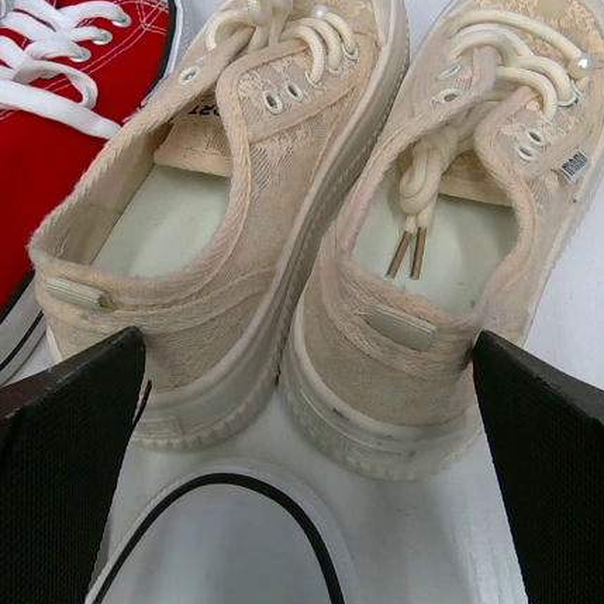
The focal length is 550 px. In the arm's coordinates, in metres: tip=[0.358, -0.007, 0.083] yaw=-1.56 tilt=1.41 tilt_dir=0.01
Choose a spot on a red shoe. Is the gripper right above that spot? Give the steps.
Red shoe: at (31, 102)
Spot straight below the gripper: (310, 376)
Gap right in the picture ≈ -0.104 m
Gap up in the picture ≈ 0.101 m
Picture right, in the arm's axes = (cos(yaw), sin(yaw)) = (cos(-1.56), sin(-1.56)) = (0.011, -1.000)
Picture up, in the arm's axes = (-sin(yaw), cos(yaw)) = (1.000, 0.011)
Move = gap right · picture right + gap up · picture up = -0.104 · (0.011, -1.000) + 0.101 · (1.000, 0.011) = (0.100, 0.105) m
New position = tip + move = (0.358, -0.007) + (0.100, 0.105) = (0.458, 0.098) m
Distance to move = √(0.100² + 0.105²) = 0.145 m
Lined up (within 0.02 m)? 0.145 ≥ 0.02, so no
